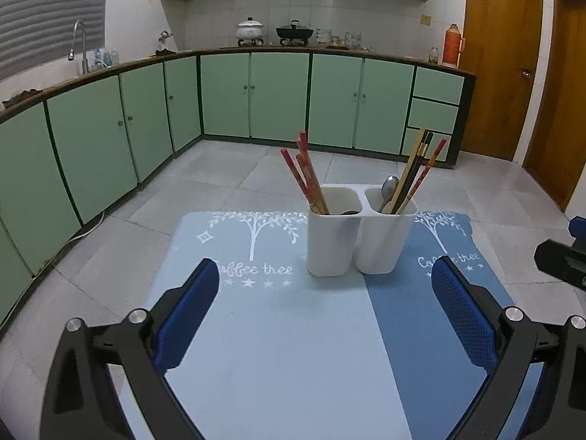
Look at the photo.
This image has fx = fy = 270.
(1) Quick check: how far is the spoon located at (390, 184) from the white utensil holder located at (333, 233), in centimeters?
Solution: approximately 12.1 centimeters
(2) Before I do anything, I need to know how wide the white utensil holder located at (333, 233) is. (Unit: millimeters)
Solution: approximately 69 millimeters
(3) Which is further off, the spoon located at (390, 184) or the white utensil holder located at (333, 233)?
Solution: the spoon
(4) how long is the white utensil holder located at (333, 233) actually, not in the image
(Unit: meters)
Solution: approximately 0.139 meters
